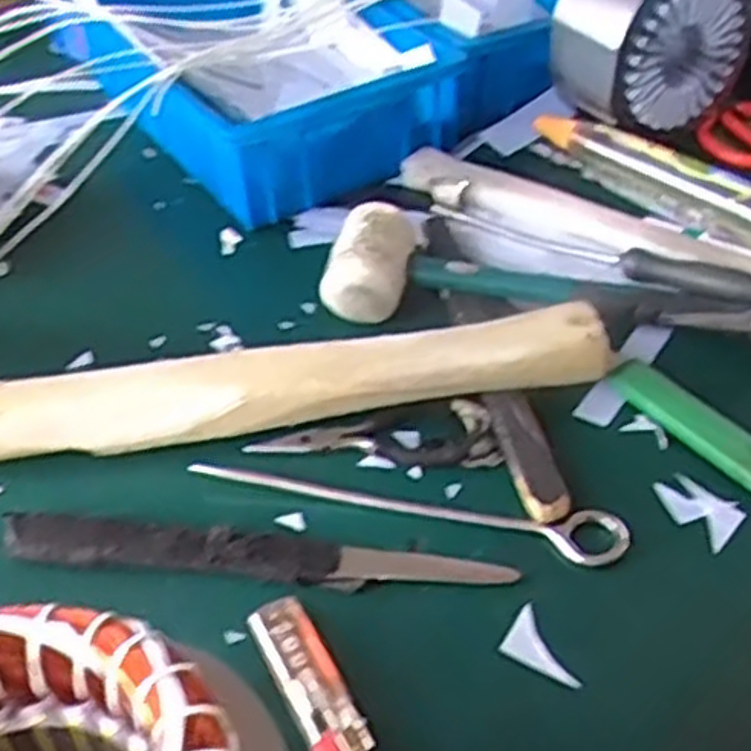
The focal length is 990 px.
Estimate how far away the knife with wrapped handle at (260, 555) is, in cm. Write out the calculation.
Edge pixels: (3, 535), (520, 578)
True span ≈ 25.1 cm
Span in the image = √((520 − 3)² + (578 − 535)²) = 519 px
Depth = focal length × true span / span in the image = 990 × 25.1 / 519 = 47.9 cm
